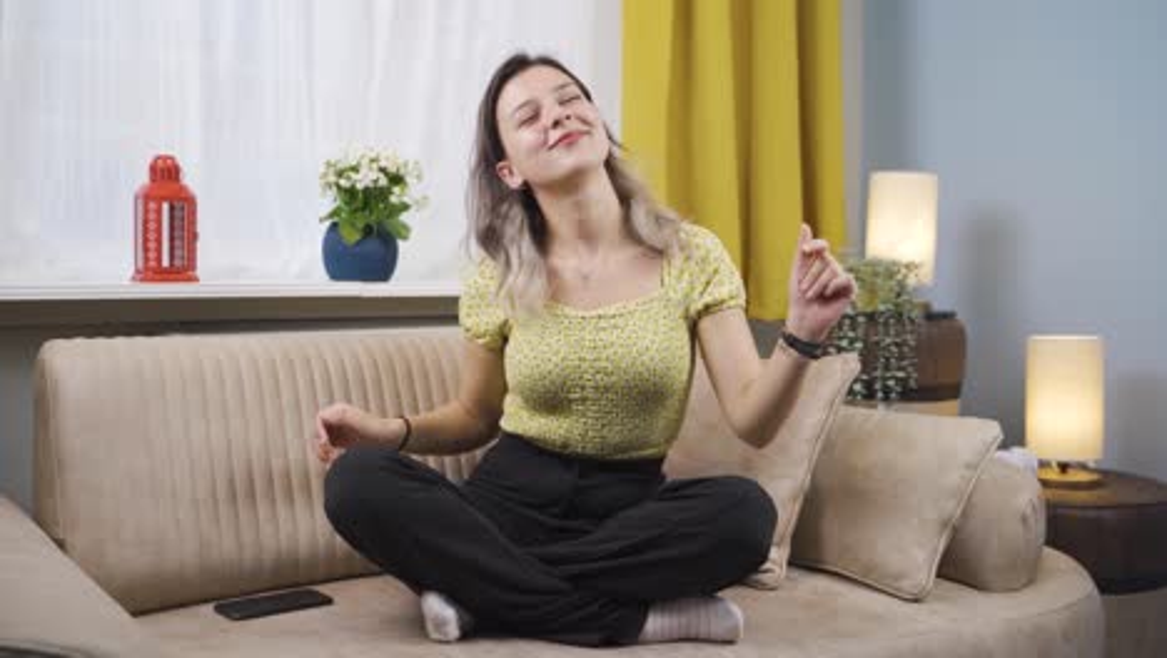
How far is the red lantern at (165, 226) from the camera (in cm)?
212.1
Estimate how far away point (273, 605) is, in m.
1.737
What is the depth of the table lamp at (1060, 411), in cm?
238.7
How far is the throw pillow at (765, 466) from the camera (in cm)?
190.7
